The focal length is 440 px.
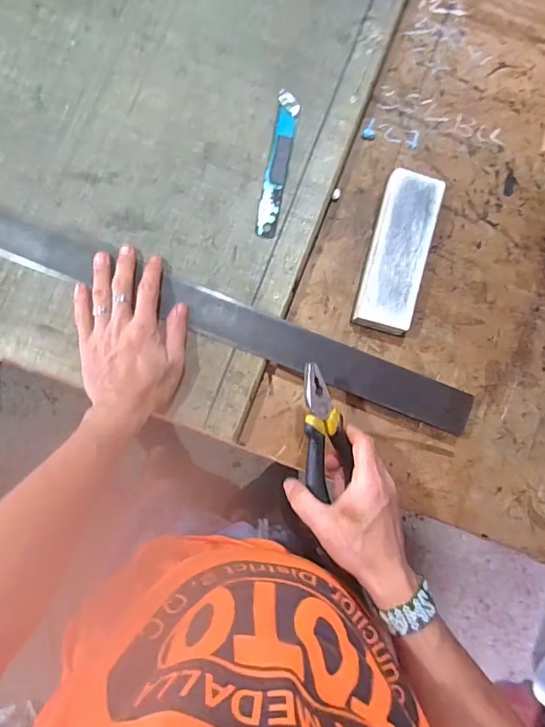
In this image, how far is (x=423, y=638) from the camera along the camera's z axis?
0.356 meters

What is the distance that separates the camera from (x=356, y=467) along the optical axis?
41.0 centimetres

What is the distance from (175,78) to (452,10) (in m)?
0.359

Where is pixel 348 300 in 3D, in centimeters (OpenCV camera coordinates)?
(8.9, -7.4, 51.6)

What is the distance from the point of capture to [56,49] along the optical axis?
483mm

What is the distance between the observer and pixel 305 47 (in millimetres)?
508

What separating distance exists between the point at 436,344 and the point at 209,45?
17.06 inches

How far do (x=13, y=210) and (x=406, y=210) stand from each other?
1.417ft

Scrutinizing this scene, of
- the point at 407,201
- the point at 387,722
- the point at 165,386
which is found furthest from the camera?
the point at 407,201

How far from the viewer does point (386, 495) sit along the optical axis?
1.304ft

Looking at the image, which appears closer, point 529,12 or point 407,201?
point 407,201

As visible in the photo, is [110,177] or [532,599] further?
[532,599]

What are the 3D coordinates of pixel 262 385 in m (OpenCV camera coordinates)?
(-0.012, 0.025, 0.502)

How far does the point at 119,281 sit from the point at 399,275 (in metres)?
0.302

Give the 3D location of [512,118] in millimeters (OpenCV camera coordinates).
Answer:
(300, -306, 547)

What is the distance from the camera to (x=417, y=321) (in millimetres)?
521

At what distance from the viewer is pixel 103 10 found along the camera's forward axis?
0.497 m

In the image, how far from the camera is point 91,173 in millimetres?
480

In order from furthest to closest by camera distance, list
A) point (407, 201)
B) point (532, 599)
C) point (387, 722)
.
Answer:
point (532, 599)
point (407, 201)
point (387, 722)

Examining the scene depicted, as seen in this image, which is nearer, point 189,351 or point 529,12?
point 189,351

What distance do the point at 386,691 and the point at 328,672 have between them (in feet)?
0.187

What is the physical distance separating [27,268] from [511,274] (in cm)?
55.5

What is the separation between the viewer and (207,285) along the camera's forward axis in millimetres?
479
